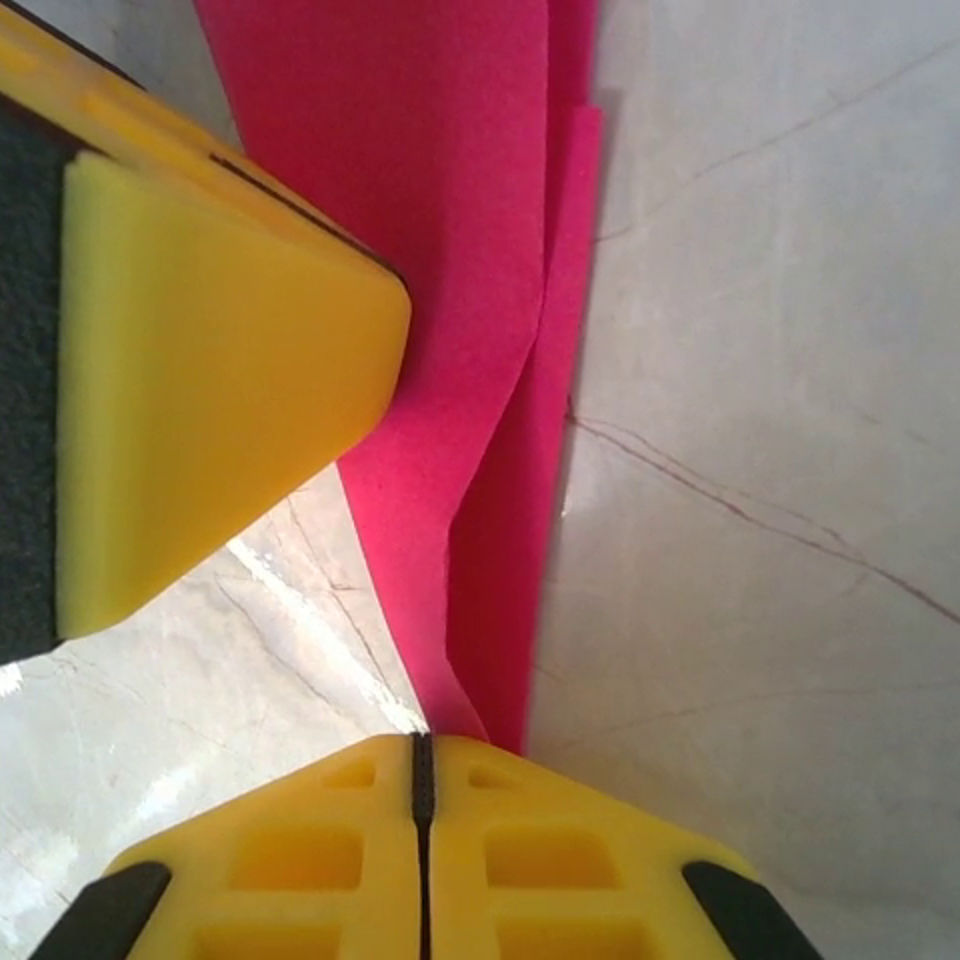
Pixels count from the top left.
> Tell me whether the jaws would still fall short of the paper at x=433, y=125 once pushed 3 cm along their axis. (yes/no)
no
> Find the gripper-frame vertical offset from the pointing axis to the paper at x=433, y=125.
up by 7.0 cm
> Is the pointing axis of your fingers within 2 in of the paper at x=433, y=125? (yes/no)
no
